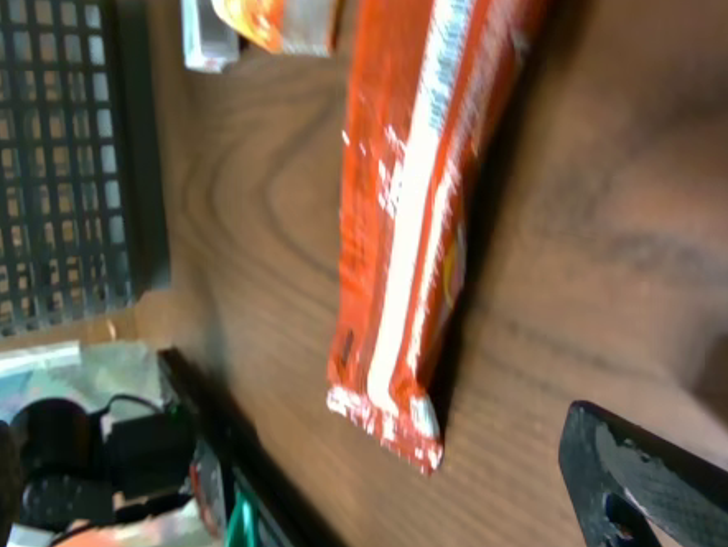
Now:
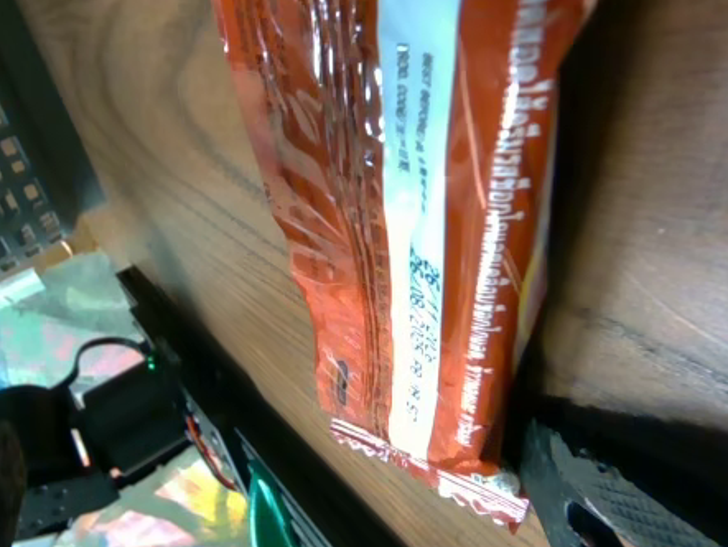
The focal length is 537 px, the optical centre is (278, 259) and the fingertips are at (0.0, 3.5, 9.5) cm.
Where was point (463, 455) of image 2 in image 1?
[408, 380]
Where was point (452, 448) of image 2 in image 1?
[403, 372]
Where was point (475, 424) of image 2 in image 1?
[419, 348]
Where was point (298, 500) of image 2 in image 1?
[275, 516]
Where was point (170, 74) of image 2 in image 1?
[265, 180]
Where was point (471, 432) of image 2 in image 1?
[416, 355]
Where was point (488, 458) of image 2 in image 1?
[421, 384]
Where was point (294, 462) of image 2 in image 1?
[277, 496]
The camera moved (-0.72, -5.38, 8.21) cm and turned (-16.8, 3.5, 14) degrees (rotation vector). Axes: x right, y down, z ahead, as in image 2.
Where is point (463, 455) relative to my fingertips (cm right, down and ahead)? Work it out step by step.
In image 1: (408, 380)
Lens distortion: small
Corrected for the turn = (408, 380) rotated by (16.8, -3.5, -14) degrees = (378, 191)
Shift in y = 191 - 455 = -264 px
Pixels from centre = 191 - 259 = -68 px
Depth = (focal length × move down - pixels from centre × move ahead) / shift = (537 × (-5.38) - (-68) × 8.21) / (-264) = (-2889.06 - (-558.28)) / (-264) = -2330.78 / (-264) = 8.8 cm
Right of the camera = (x - centre x) × depth / focal length = (463 - 278) × 8.8 / 537 = 3.0 cm
Down from the camera = (y - centre y) × depth / focal length = (455 - 259) × 8.8 / 537 = 3.2 cm
Offset = (right, down, depth) - fingertips = (3.0, 3.2, 8.8) - (0.0, 3.5, 9.5) = (3.0, -0.3, -0.7) cm
Would closing now pinch that exact spot? maybe
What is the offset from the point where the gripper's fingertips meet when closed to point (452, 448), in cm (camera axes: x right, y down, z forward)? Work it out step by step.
In image 1: (403, 372)
Lens distortion: small
Corrected for the turn = (403, 372) rotated by (16.8, -3.5, -14) degrees = (372, 185)
Shift in y = 185 - 448 = -263 px
Pixels from centre = 185 - 259 = -74 px
Depth = (focal length × move down - pixels from centre × move ahead) / shift = (537 × (-5.38) - (-74) × 8.21) / (-263) = (-2889.06 - (-607.54)) / (-263) = -2281.52 / (-263) = 8.7 cm
Right of the camera = (x - centre x) × depth / focal length = (452 - 278) × 8.7 / 537 = 2.8 cm
Down from the camera = (y - centre y) × depth / focal length = (448 - 259) × 8.7 / 537 = 3.1 cm
Offset = (right, down, depth) - fingertips = (2.8, 3.1, 8.7) - (0.0, 3.5, 9.5) = (2.8, -0.4, -0.8) cm
Would closing now pinch that exact spot? maybe
